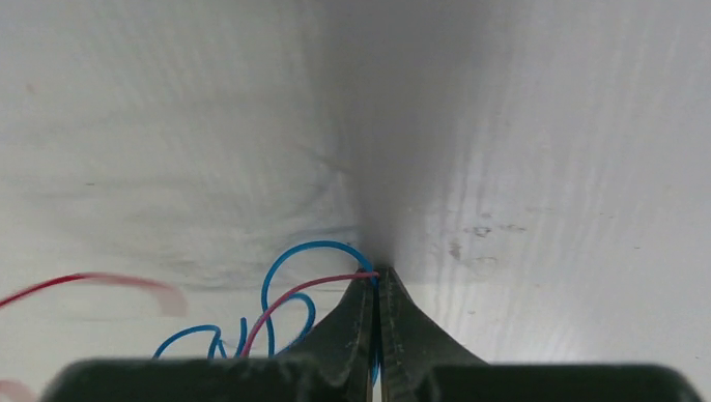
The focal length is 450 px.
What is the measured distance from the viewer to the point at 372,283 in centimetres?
12.4

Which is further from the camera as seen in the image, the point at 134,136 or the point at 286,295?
the point at 286,295

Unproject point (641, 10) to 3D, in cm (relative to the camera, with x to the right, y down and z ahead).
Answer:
(5.1, -3.4, 7.7)

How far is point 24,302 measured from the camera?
0.186 meters

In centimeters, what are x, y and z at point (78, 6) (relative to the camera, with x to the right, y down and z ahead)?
(-5.3, -3.7, 8.9)

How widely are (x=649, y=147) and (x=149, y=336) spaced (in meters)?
0.204

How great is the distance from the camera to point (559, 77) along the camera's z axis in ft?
0.289

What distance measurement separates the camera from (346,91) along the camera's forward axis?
0.316 feet

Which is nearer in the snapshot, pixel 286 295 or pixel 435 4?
pixel 435 4

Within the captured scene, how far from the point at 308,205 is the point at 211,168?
2.7 centimetres

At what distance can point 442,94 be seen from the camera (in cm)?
9.4

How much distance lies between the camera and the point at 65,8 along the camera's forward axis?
89 mm

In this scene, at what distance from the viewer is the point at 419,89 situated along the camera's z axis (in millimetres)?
94

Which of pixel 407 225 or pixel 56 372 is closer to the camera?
pixel 407 225

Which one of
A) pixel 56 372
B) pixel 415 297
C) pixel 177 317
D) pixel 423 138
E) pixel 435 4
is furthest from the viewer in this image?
pixel 56 372

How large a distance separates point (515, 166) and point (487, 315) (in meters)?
0.075

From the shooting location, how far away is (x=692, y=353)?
0.169 meters

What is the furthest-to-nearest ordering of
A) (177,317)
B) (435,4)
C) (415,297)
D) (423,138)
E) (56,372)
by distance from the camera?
(56,372)
(177,317)
(415,297)
(423,138)
(435,4)

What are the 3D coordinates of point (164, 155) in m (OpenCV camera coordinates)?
(-0.049, -0.011, 0.116)

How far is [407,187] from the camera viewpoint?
11.5 cm

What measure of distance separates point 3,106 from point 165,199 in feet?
0.135

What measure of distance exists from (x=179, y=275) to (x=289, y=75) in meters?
0.097

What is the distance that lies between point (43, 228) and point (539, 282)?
0.160 meters
